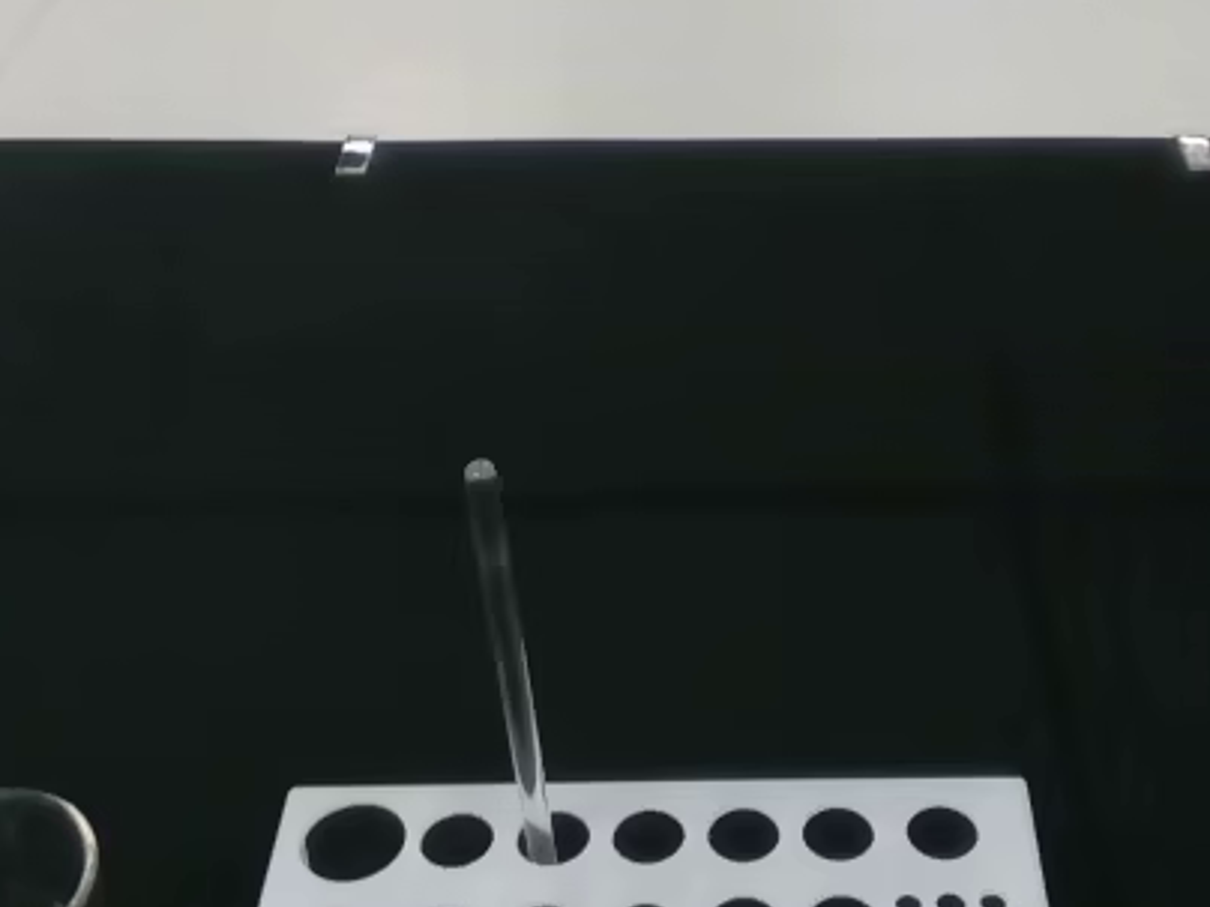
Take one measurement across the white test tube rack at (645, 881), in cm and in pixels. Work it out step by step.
Physical size ≈ 22.6 cm
Edges: (265, 886), (1043, 886)
Size in pixels = 1043 - 265 = 778 px
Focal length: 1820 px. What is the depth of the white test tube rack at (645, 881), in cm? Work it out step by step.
Depth = focal length * physical size / size in pixels = 1820 * 22.6 / 778 = 52.9 cm
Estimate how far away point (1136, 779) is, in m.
0.69
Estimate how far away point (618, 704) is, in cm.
71.2
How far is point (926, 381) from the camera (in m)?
0.90
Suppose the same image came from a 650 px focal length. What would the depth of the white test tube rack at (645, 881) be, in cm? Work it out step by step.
Depth = focal length * physical size / size in pixels = 650 * 22.6 / 778 = 18.9 cm
